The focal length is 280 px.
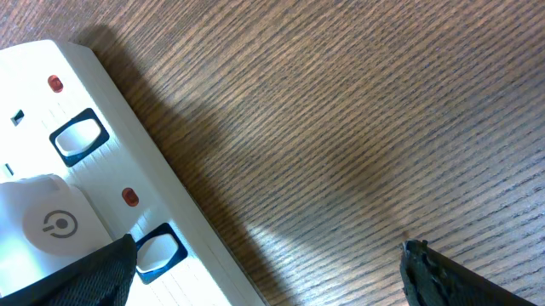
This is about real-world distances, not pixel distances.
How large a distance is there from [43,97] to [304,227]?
117mm

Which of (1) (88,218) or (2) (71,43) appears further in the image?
(2) (71,43)

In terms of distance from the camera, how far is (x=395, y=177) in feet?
0.321

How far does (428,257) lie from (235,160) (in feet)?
0.247

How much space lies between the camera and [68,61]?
11.0 cm

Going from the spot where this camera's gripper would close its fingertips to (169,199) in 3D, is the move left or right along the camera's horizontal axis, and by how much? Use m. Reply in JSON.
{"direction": "left", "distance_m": 0.039}

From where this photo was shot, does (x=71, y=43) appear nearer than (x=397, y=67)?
No

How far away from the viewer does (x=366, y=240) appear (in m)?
0.104

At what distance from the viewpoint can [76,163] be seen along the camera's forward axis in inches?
4.21

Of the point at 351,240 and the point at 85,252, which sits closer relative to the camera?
the point at 85,252

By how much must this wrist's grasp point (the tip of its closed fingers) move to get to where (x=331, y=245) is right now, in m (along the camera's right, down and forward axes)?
(0.024, 0.002, 0.013)

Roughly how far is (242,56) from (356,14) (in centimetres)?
4.4

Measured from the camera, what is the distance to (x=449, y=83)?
8.9 centimetres

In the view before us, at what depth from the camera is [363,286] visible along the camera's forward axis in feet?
0.349

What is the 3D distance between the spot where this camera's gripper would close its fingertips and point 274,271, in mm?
27

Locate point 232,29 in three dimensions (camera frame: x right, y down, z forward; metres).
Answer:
(-0.014, -0.048, 0.108)

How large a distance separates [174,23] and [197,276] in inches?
4.05

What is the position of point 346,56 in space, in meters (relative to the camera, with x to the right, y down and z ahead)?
(0.027, -0.034, 0.097)

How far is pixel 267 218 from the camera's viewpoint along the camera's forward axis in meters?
0.114

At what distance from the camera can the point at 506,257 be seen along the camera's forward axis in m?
0.091

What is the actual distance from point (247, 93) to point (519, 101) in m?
0.090

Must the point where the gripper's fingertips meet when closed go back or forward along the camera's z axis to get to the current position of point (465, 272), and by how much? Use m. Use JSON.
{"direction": "back", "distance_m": 0.025}

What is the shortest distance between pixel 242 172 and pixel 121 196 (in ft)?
0.156

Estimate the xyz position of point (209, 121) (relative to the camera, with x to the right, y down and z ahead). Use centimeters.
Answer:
(-2.5, -1.3, 11.6)

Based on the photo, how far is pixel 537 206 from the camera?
0.086m
